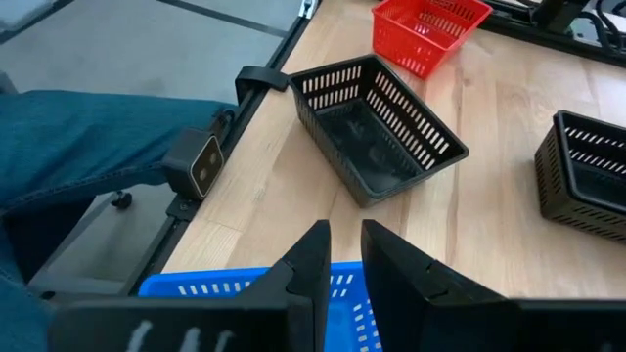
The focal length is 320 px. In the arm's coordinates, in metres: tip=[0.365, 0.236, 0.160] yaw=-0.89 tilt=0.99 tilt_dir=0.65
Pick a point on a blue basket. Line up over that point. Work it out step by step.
Blue basket: at (350, 326)
Where the gripper would land: (316, 328)
Error right in the picture ≈ 0.026 m
Error up in the picture ≈ 0.002 m
Picture right, in the arm's axes = (cos(yaw), sin(yaw)) = (cos(-0.89), sin(-0.89)) = (0.629, -0.777)
Picture up, in the arm's axes = (-sin(yaw), cos(yaw)) = (0.777, 0.629)
Move = error right × picture right + error up × picture up = 0.026 × (0.629, -0.777) + 0.002 × (0.777, 0.629) = (0.018, -0.019) m
Goal = tip + move = (0.365, 0.236) + (0.018, -0.019) = (0.383, 0.217) m
Distance to move = √(0.018² + (-0.019)²) = 0.026 m
Lined up before moving (within 0.02 m)? 0.026 ≥ 0.02, so no
